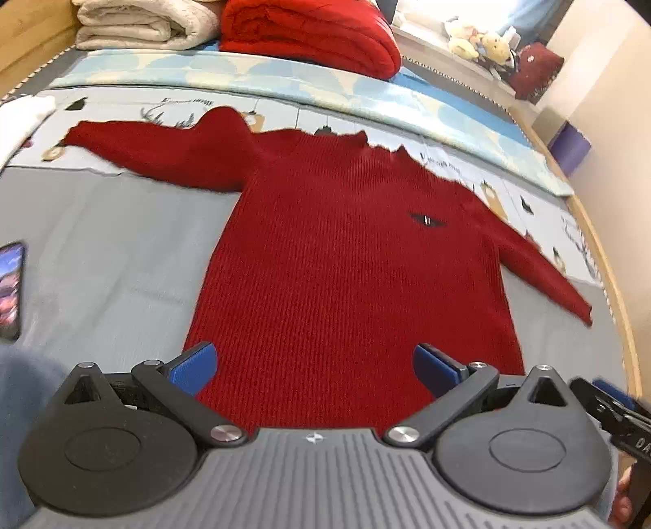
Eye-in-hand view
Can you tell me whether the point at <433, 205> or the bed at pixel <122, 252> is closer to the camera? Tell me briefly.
Should be the bed at pixel <122, 252>.
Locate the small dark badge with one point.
<427, 221>
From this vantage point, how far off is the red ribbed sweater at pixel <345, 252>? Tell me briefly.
Maybe 16.9 in.
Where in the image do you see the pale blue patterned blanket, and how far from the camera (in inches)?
<284, 87>, 25.5 in
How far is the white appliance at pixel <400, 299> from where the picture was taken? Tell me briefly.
No white appliance in view, so I can't say.
